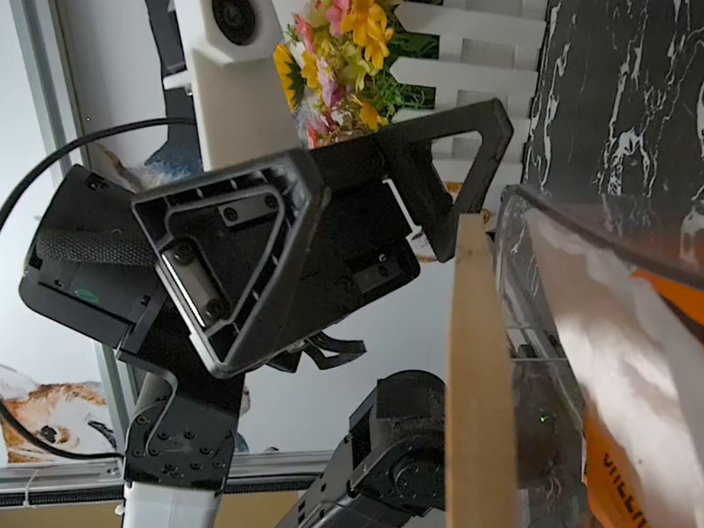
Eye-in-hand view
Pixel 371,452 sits 0.417 m from the camera.
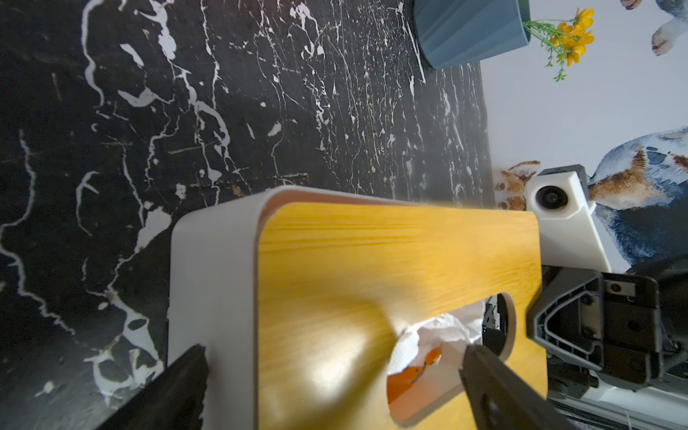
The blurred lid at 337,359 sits 0.084 m from the camera.
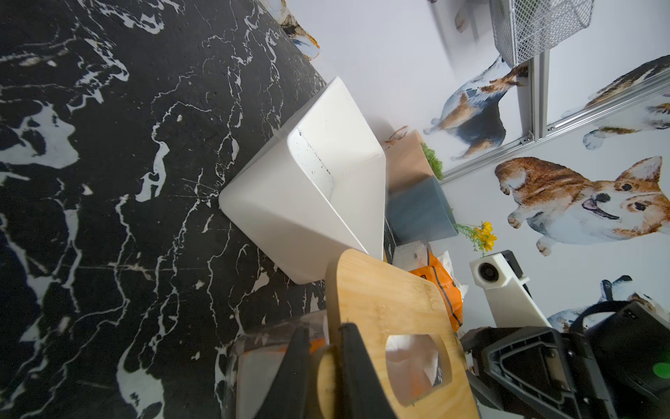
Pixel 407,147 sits 0.575 m from the camera.
